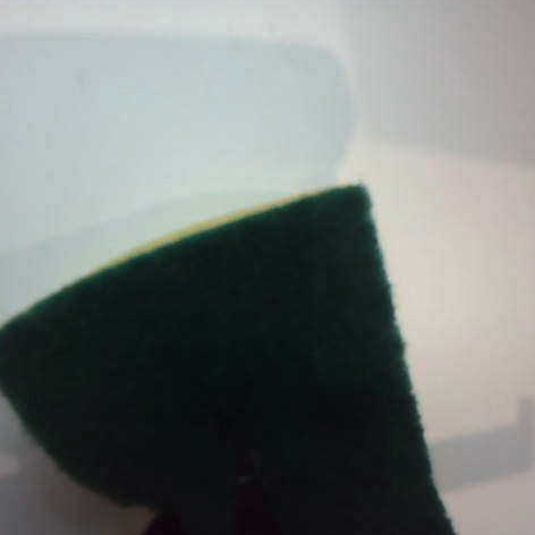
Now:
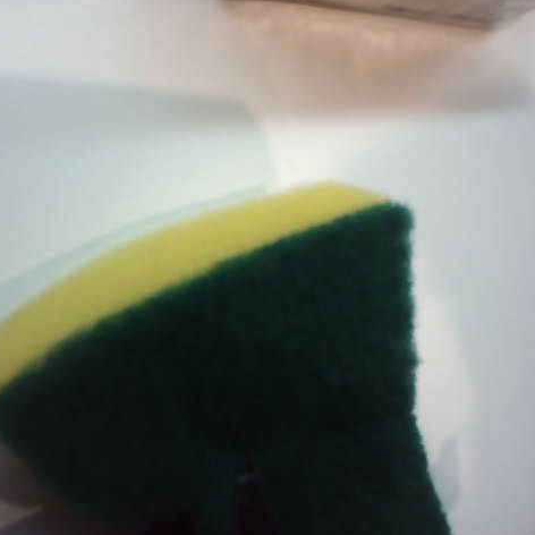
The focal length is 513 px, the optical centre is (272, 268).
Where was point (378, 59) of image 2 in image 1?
out of view
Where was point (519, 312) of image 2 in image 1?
out of view
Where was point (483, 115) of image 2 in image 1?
out of view
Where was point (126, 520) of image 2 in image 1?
moved
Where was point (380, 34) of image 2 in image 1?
out of view
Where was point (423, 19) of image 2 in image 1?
out of view
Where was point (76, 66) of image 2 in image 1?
out of view
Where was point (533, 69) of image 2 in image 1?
out of view
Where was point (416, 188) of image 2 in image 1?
out of view
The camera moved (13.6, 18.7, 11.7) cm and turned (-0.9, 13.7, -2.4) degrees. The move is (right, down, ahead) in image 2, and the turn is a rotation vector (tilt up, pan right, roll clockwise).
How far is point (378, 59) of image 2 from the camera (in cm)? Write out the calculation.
Same point in image 1: out of view, so can't triangulate
Depth ≈ 12.2 cm
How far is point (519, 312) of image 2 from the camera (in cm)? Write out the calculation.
Same point in image 1: out of view, so can't triangulate
Depth ≈ 15.5 cm
